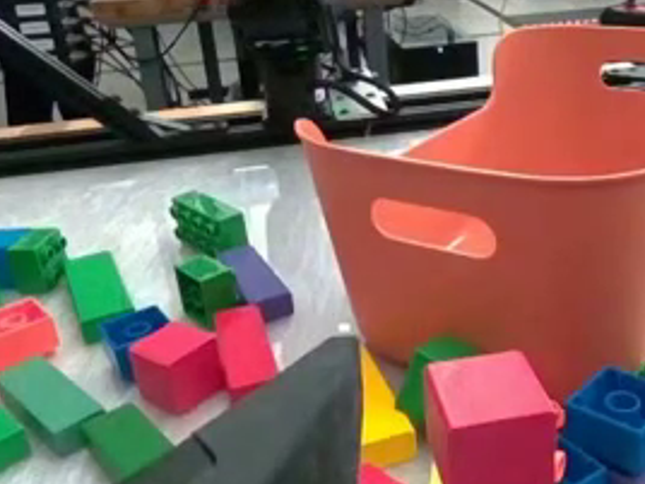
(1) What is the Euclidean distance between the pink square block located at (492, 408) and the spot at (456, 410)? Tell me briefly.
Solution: Around 1.0 cm.
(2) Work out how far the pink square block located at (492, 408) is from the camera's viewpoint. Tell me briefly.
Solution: Close to 20.5 cm.
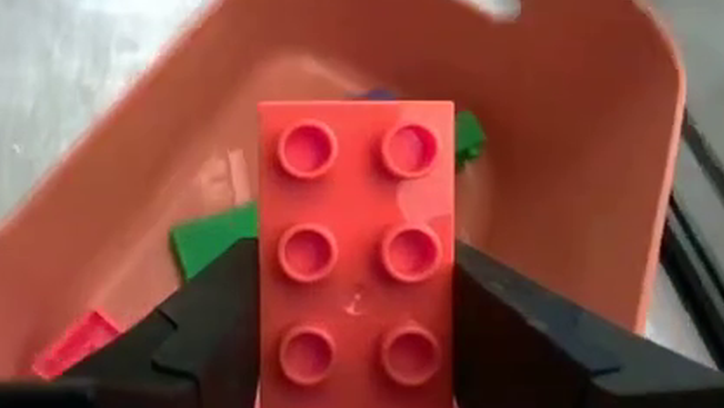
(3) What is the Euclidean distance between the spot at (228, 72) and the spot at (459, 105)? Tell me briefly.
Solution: Around 13.0 cm.
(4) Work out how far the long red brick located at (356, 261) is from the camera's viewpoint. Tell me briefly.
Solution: Close to 9.3 cm.
